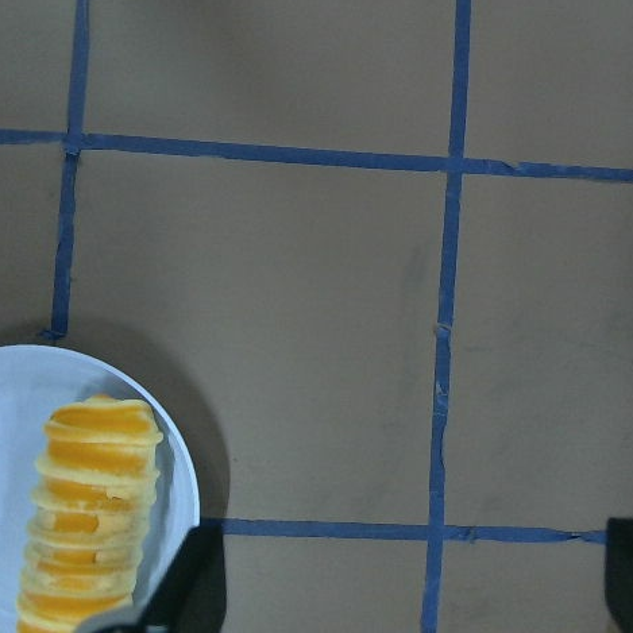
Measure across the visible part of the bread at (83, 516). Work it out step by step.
Physical size ≈ 6.2 cm
Edges: (35, 510), (149, 526)
Apparent size = √((149 - 35)² + (526 - 510)²) = 115 px
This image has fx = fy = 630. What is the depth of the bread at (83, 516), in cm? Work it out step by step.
Depth = focal length · physical size / apparent size = 630 · 6.2 / 115 = 34.0 cm
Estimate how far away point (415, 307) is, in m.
0.40
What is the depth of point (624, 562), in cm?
13.5
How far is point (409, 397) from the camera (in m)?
0.40
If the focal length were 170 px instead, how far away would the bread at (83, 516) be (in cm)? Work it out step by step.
Depth = focal length · physical size / apparent size = 170 · 6.2 / 115 = 9.2 cm
